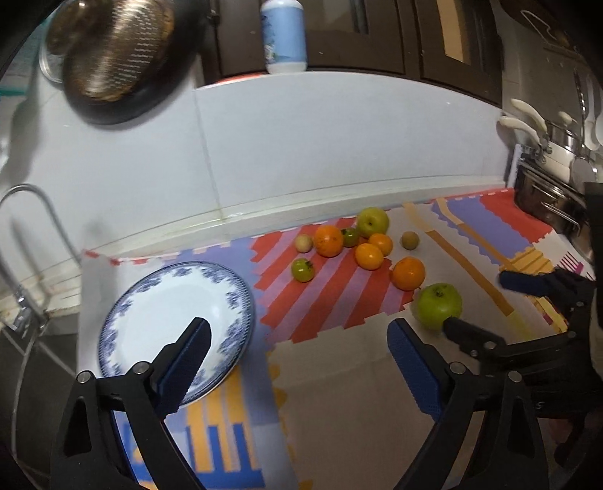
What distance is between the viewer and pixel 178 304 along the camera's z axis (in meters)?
0.264

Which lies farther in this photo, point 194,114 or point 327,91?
point 327,91

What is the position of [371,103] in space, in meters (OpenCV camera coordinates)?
(0.109, -0.229, 0.280)

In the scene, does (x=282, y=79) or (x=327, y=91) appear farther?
(x=327, y=91)

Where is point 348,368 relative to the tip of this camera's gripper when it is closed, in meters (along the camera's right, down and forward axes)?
(0.046, 0.067, 0.059)

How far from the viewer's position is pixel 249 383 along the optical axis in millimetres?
186

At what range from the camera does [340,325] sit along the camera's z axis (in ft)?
0.749

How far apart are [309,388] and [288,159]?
0.947 ft

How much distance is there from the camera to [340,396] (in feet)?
0.558

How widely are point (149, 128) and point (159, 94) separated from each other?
0.170 feet

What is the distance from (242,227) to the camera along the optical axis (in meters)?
0.343

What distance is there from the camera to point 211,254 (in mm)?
333

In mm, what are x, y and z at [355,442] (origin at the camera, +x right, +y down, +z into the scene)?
(45, 147, 135)

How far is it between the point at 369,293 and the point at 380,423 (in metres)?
0.148

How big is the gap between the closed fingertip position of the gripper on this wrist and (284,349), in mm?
100

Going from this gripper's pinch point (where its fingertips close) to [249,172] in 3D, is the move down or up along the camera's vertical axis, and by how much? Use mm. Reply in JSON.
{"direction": "up", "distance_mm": 155}

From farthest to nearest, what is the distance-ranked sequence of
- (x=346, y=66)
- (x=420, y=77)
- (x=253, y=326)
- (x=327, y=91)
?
(x=420, y=77) > (x=346, y=66) > (x=327, y=91) > (x=253, y=326)

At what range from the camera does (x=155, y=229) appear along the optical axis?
32.1 centimetres

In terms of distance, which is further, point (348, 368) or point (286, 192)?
point (286, 192)

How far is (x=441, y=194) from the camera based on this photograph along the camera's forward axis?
39.5 centimetres

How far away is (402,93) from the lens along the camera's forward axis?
274mm

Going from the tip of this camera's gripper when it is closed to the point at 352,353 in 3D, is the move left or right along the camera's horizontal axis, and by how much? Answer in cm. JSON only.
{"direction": "right", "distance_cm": 5.1}

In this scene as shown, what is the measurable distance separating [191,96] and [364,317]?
0.342m

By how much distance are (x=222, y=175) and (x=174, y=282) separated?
0.546 ft

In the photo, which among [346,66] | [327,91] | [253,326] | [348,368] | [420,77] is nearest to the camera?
[348,368]

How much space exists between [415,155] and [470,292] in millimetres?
254

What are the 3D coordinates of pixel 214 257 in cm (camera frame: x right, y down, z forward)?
(-12.4, 0.1, 32.9)
